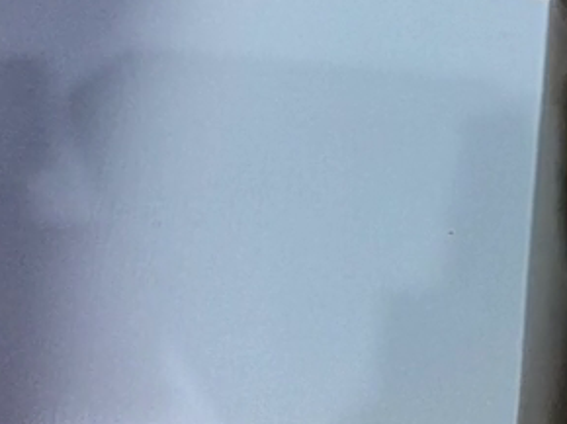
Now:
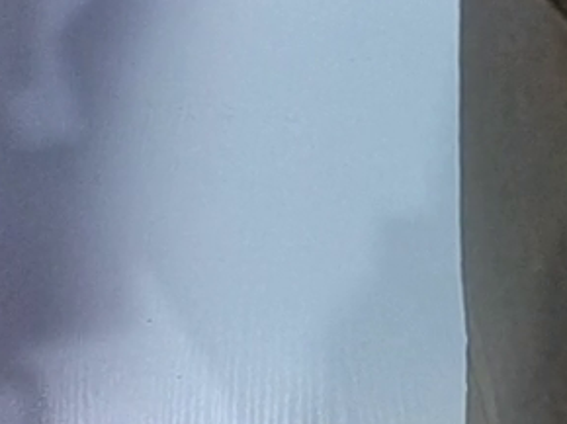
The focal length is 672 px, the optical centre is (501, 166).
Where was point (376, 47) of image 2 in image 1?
[364, 142]
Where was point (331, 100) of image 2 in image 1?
[317, 201]
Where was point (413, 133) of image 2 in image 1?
[406, 234]
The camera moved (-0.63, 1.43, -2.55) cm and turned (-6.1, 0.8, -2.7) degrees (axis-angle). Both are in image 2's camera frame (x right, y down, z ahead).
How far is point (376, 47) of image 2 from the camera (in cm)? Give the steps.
In image 1: (364, 142)
Lens distortion: small
Without the rotation = (364, 142) rotated by (6.1, -0.8, 2.7) degrees = (356, 63)
Parallax in x = 356 - 376 = -20 px
Pixels from centre = 356 - 501 = -145 px
Depth = (focal length * move right - pixels from centre * move ahead) / parallax = (672 * (-0.63) - (-145) * (-2.55)) / (-20) = (-423.36 - 369.75) / (-20) = -793.11 / (-20) = 39.7 cm
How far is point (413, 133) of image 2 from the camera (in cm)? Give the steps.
In image 1: (406, 234)
Lens distortion: small
Without the rotation = (406, 234) rotated by (6.1, -0.8, 2.7) degrees = (395, 158)
Parallax in y = 158 - 133 = 25 px
Pixels from centre = 158 - 166 = -8 px
Depth = (focal length * move down - pixels from centre * move ahead) / parallax = (672 * 1.43 - (-8) * (-2.55)) / 25 = (960.96 - 20.4) / 25 = 940.56 / 25 = 37.6 cm
